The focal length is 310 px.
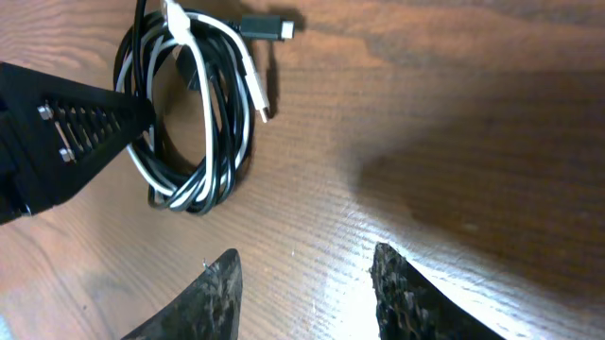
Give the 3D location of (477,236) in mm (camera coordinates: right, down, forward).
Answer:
(60, 23, 103)

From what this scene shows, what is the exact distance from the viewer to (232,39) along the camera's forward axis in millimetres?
151

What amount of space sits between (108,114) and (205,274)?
13.3 cm

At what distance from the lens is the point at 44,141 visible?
13.7 cm

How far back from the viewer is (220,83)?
0.518ft

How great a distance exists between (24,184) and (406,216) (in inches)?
6.26

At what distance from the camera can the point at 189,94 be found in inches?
7.73

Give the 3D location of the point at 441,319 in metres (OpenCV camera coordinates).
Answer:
(0.028, 0.030, 0.061)

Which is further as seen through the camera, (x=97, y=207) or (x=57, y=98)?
(x=97, y=207)

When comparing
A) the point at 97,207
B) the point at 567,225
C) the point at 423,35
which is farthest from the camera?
the point at 97,207

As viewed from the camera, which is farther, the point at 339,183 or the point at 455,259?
the point at 339,183

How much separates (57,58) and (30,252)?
0.28 meters

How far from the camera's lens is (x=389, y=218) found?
0.12 metres

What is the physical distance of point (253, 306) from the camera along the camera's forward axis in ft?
0.55

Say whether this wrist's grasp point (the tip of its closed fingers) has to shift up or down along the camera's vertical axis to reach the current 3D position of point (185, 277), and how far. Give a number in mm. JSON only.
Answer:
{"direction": "down", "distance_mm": 38}

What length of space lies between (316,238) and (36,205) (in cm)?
12.3

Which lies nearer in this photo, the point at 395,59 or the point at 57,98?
the point at 395,59

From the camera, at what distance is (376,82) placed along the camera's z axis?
12.2 cm

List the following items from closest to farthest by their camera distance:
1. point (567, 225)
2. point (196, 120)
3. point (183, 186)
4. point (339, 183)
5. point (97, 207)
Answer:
point (567, 225), point (339, 183), point (183, 186), point (196, 120), point (97, 207)

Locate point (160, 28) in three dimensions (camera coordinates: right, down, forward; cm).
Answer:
(-7.9, -7.9, 17.3)

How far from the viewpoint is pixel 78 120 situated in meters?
0.15

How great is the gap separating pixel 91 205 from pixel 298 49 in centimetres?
27.3

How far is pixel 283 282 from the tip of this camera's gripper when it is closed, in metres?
0.07

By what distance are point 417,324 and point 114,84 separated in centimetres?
22.7

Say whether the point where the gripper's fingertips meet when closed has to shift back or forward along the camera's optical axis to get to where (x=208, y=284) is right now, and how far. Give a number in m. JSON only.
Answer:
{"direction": "back", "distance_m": 0.018}

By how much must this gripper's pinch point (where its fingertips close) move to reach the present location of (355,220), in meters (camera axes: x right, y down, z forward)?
(0.024, -0.013, 0.035)

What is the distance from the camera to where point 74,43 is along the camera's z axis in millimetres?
315
